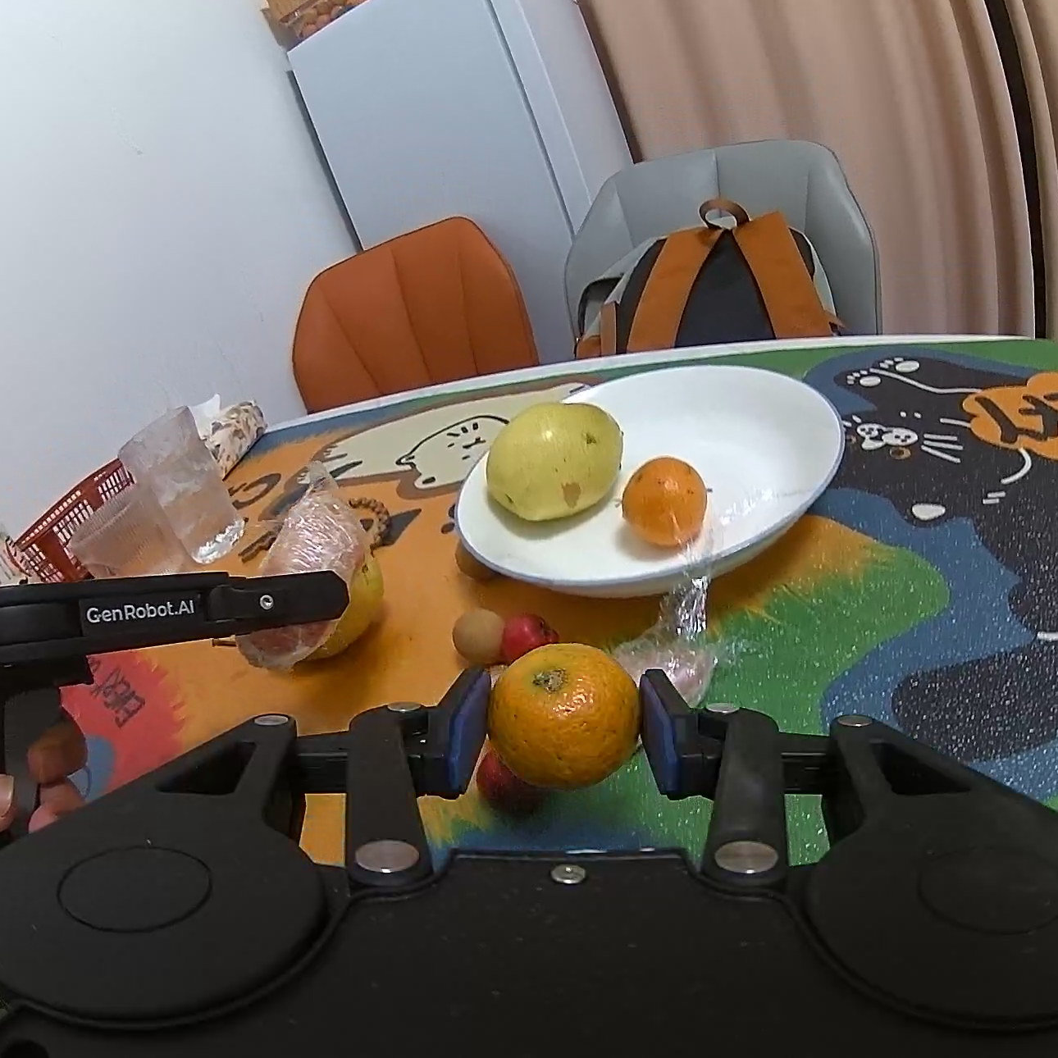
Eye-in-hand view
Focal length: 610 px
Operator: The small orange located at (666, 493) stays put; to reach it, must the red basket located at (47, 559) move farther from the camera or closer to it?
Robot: closer
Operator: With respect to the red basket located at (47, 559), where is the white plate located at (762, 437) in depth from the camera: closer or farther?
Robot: closer
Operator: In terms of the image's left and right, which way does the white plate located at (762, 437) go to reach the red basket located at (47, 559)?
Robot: left
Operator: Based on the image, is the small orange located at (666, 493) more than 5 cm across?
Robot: No
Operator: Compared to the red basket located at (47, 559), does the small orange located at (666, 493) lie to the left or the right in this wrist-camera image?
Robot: right
